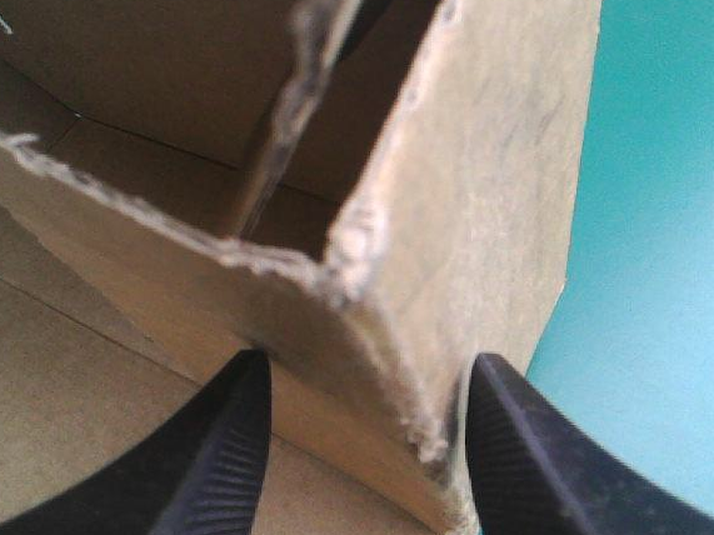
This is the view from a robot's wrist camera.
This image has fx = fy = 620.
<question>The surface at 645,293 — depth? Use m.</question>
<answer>Around 0.277 m</answer>
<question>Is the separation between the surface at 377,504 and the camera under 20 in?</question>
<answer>Yep</answer>
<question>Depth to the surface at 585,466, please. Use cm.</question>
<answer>Around 8.1 cm</answer>
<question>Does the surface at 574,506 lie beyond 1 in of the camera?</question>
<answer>Yep</answer>
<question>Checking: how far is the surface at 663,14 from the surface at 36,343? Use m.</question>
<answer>Around 0.422 m</answer>
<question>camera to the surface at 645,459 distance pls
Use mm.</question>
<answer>Around 233 mm</answer>
